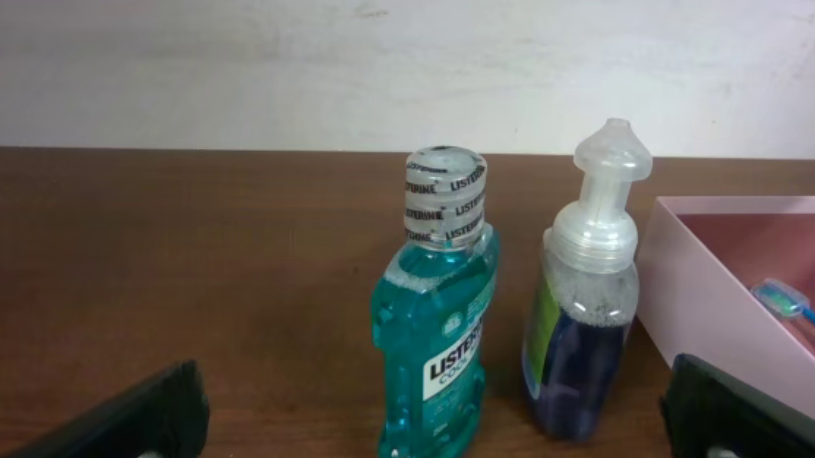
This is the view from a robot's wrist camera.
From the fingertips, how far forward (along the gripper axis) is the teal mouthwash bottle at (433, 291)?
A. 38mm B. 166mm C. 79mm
C. 79mm
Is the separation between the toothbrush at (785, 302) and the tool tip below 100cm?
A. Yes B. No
A. Yes
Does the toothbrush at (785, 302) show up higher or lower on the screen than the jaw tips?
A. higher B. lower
A. higher
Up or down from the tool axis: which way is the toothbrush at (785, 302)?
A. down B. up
A. down
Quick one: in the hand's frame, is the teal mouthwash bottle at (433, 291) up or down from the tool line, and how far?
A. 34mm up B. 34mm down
B. 34mm down
